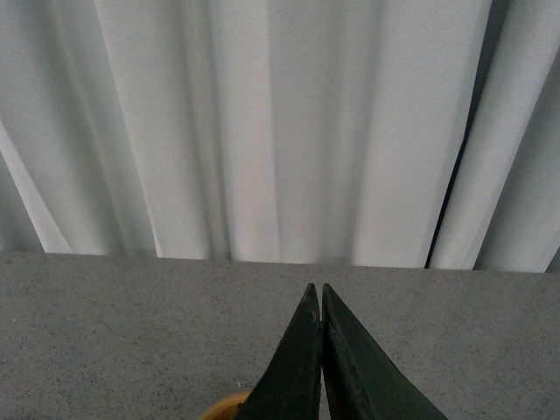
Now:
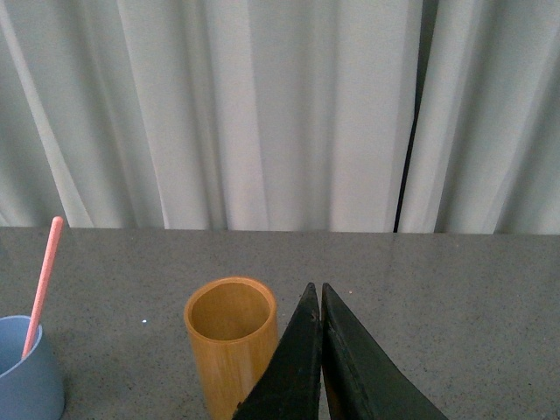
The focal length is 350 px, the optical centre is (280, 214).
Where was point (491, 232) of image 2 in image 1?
[542, 271]
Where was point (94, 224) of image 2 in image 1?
[73, 250]
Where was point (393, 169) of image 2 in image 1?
[435, 198]
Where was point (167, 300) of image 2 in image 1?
[157, 365]
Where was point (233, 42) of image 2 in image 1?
[244, 39]
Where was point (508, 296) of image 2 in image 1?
out of view
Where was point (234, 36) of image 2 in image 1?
[246, 31]
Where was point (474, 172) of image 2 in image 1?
[531, 203]
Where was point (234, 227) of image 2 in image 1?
[239, 258]
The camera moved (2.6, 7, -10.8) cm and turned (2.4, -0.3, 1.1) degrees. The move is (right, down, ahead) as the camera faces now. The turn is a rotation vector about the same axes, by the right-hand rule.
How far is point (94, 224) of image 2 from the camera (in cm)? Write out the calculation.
Match in image 1: (73, 250)
Lens distortion: small
Corrected for the turn = (73, 250) rotated by (-2.4, 0.3, -1.1) degrees = (75, 269)
Disparity in y = 269 - 224 = 45 px
Pixels from centre = 269 - 214 = 55 px
Depth = (focal length · move down - pixels from centre · move ahead) / disparity = (350 · 7 - 55 · (-10.8)) / 45 = (2450 - (-594)) / 45 = 3044 / 45 = 67.6 cm
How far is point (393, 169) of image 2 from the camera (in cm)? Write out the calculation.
Match in image 1: (435, 198)
Lens distortion: small
Corrected for the turn = (435, 198) rotated by (-2.4, 0.3, -1.1) degrees = (437, 210)
Disparity in x = 437 - 393 = 44 px
Pixels from centre = 437 - 280 = 157 px
Depth = (focal length · move right - pixels from centre · move ahead) / disparity = (350 · 2.6 - 157 · (-10.8)) / 44 = (910 - (-1695.6)) / 44 = 2605.6 / 44 = 59.2 cm
